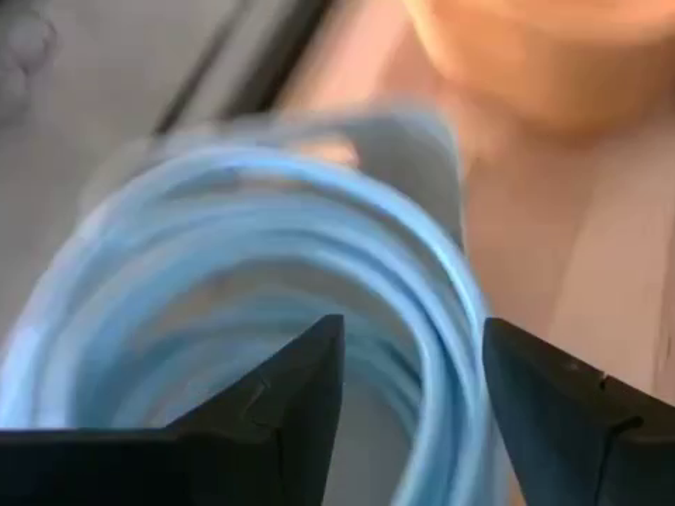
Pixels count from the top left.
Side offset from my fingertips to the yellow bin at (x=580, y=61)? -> 6.8 centimetres to the right
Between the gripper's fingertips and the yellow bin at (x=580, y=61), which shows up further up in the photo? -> the yellow bin at (x=580, y=61)
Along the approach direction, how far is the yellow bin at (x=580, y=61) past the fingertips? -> approx. 8.9 centimetres
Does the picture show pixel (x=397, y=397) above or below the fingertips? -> below
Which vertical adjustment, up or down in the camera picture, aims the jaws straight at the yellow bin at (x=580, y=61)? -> up
